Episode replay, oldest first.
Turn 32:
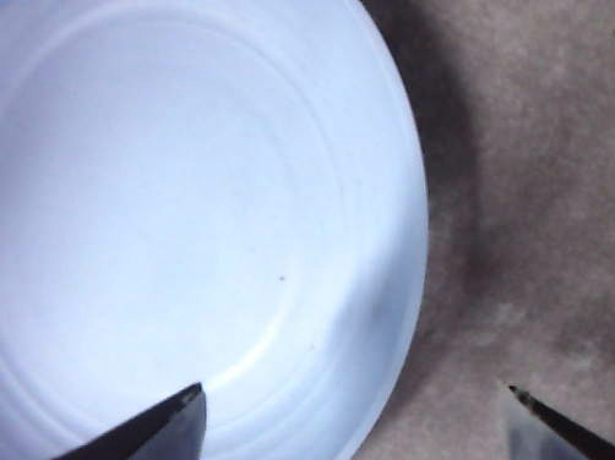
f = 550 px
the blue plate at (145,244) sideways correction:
Left 72 mm
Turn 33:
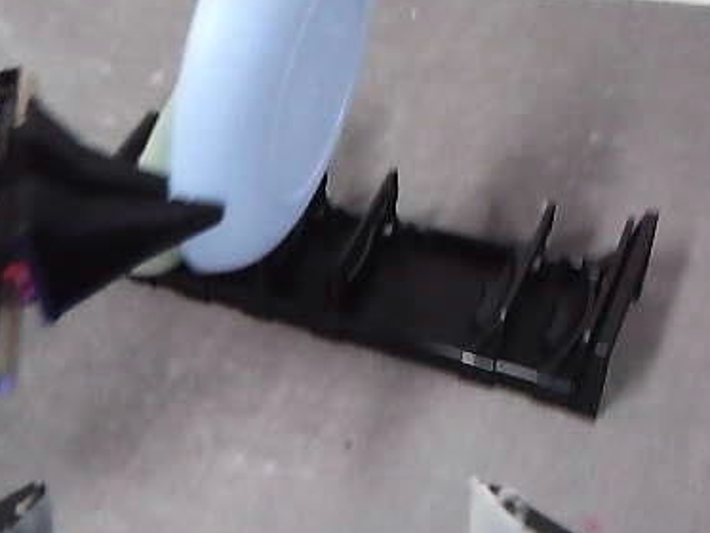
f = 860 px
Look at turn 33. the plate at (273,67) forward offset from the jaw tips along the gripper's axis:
280 mm
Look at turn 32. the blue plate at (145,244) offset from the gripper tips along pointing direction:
61 mm
